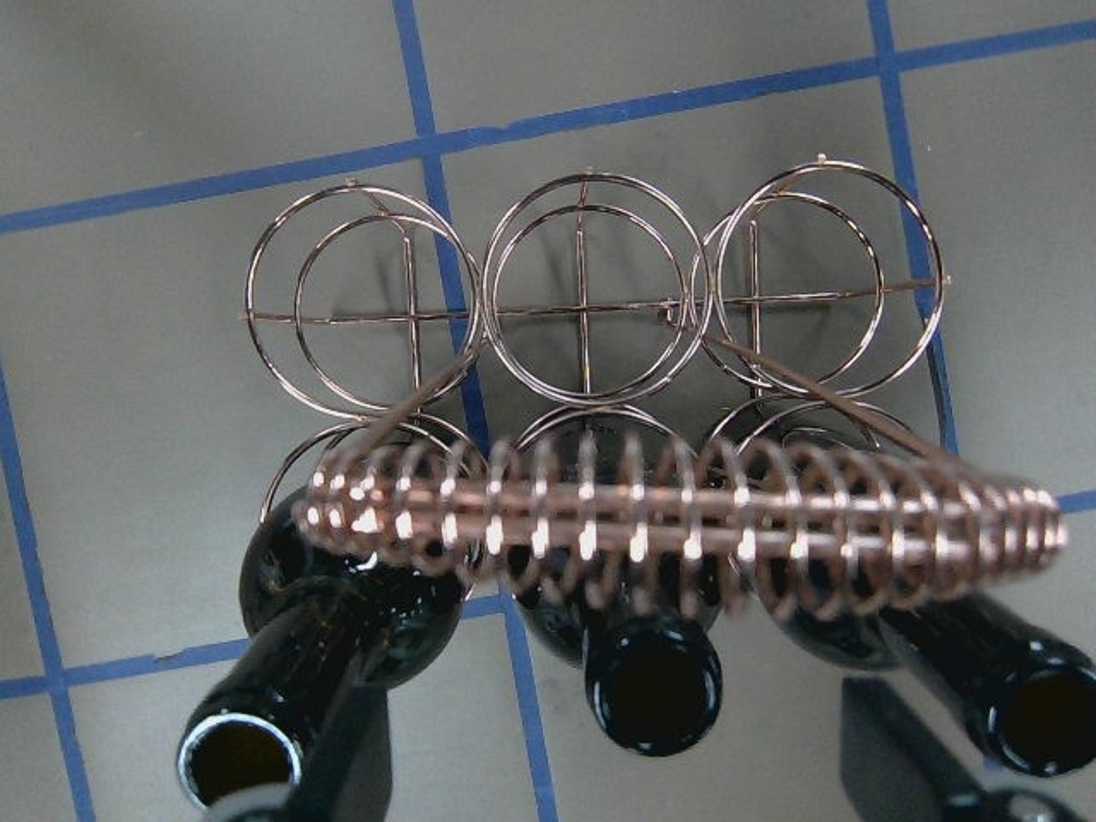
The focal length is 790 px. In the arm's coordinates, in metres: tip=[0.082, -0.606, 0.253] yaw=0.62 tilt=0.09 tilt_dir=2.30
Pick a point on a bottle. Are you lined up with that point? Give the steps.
Bottle: at (333, 620)
Spot straight below the gripper: (611, 703)
Error right in the image ~ -0.067 m
Error up in the image ~ 0.008 m
Image right, in the arm's axes = (cos(yaw), sin(yaw)) = (cos(0.62), sin(0.62)) = (0.814, 0.581)
Image up, in the arm's axes = (-sin(yaw), cos(yaw)) = (-0.581, 0.814)
Move = error right * image right + error up * image up = -0.067 * (0.814, 0.581) + 0.008 * (-0.581, 0.814) = (-0.059, -0.032) m
New position = tip + move = (0.082, -0.606) + (-0.059, -0.032) = (0.023, -0.638) m
Length of the move = sqrt((-0.059)**2 + (-0.032)**2) = 0.067 m
Lined up (within 0.02 m)? 0.067 >= 0.02, so no
